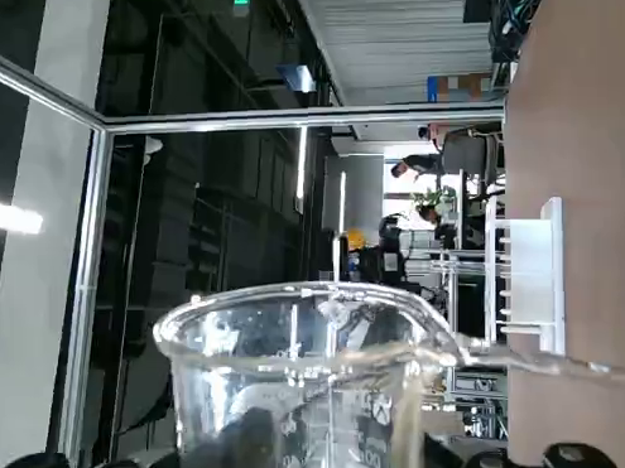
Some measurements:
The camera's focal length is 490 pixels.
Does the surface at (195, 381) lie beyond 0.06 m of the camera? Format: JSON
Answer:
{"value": true}
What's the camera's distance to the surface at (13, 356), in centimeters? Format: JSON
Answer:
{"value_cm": 256.6}
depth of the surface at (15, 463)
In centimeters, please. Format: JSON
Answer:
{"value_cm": 10.3}
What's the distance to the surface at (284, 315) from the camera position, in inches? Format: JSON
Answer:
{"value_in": 5.4}
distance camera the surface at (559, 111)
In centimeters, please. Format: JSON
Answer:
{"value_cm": 66.5}
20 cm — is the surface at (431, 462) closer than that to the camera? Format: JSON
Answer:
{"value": true}
